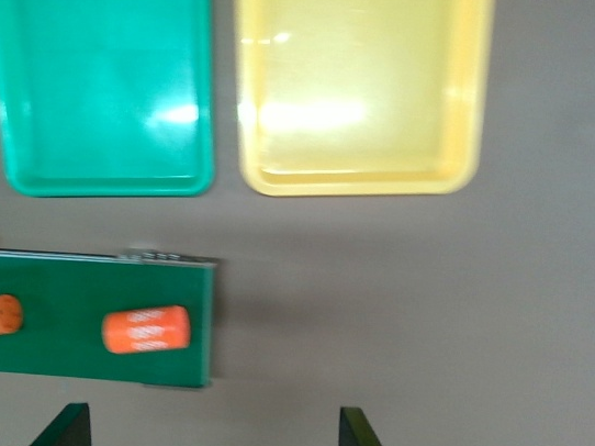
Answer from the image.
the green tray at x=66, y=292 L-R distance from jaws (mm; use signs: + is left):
197
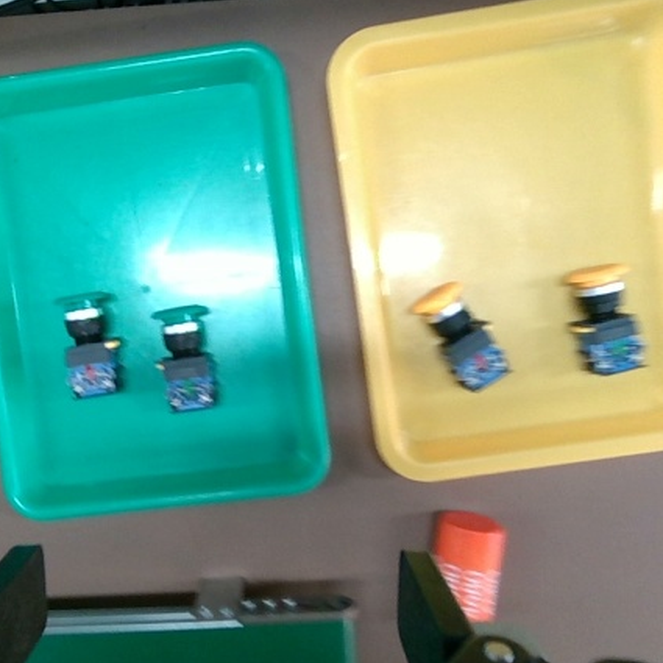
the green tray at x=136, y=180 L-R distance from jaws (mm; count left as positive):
88
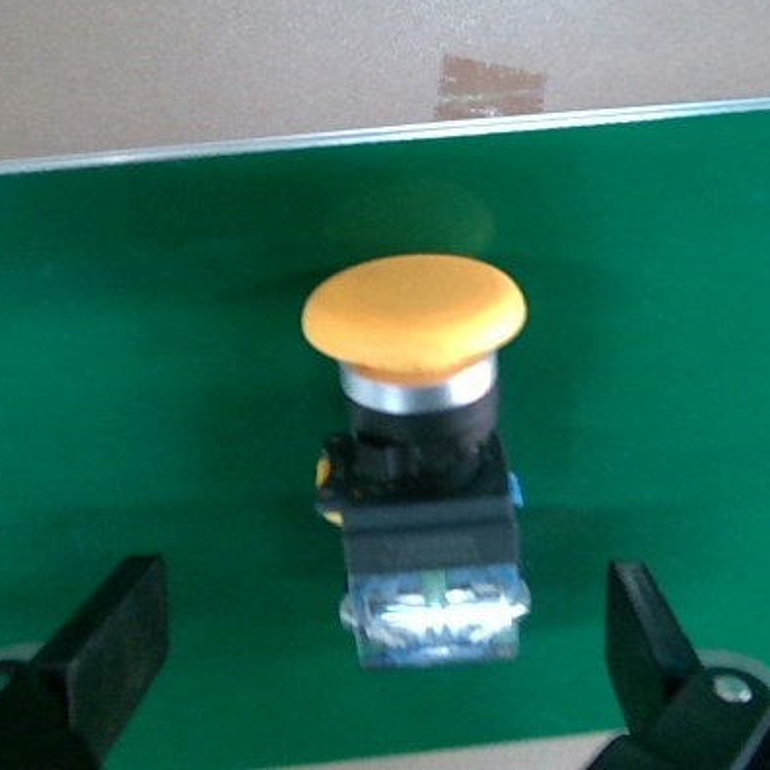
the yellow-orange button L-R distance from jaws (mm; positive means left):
-4
